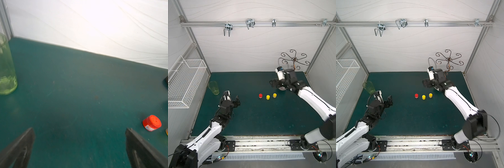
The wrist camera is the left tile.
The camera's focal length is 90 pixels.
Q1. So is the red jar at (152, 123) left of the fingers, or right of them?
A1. The red jar at (152, 123)? right.

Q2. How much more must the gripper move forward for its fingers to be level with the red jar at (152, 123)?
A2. About 4.7 in.

